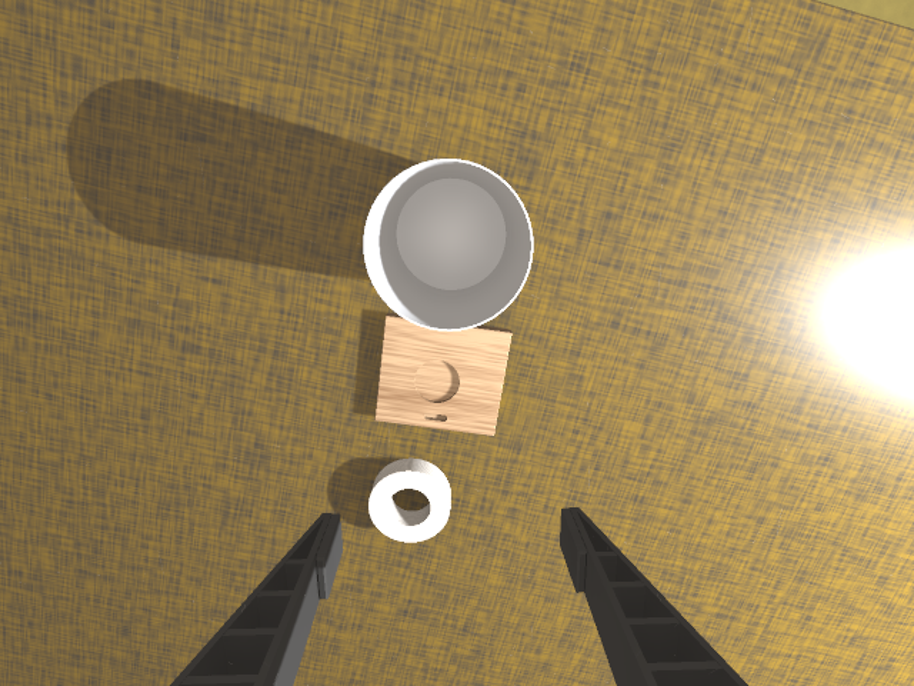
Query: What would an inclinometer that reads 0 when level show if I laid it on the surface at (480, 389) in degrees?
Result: approx. 0 deg
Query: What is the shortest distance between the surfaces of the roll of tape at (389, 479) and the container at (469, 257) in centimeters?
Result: approx. 13 cm
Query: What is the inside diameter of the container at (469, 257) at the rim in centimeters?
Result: approx. 8 cm
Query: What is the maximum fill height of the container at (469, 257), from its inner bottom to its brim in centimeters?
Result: approx. 9 cm
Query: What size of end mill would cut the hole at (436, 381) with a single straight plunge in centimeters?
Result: approx. 3 cm
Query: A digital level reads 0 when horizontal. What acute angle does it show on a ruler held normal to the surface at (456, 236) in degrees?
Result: approx. 90 deg
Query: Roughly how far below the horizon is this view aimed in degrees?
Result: approx. 74 deg
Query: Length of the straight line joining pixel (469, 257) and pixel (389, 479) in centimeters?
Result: approx. 17 cm
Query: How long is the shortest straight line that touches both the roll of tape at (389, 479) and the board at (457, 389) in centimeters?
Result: approx. 3 cm
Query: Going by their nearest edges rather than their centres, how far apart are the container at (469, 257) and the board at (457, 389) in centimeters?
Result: approx. 2 cm
